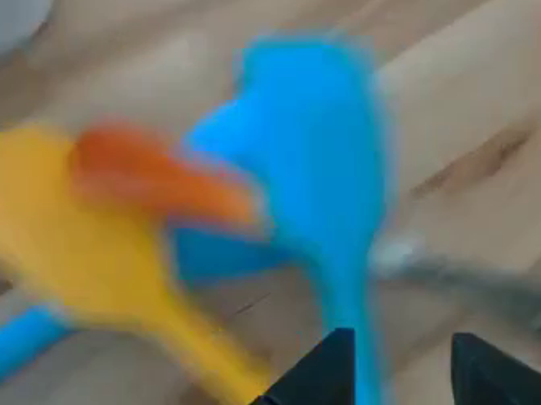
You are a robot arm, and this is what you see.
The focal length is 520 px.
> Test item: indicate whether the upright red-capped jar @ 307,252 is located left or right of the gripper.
I don't see any upright red-capped jar in this image.
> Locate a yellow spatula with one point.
74,246
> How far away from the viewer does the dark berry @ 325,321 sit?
I don't see any dark berry in this image.
